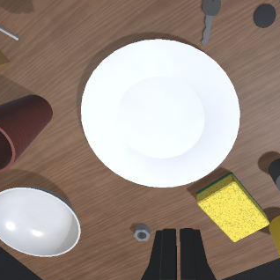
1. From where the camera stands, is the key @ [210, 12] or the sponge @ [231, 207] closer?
the key
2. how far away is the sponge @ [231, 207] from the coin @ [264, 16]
27 cm
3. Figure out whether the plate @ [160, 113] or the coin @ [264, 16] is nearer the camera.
the coin
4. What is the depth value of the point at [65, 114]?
38 cm
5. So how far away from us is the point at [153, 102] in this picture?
35 cm
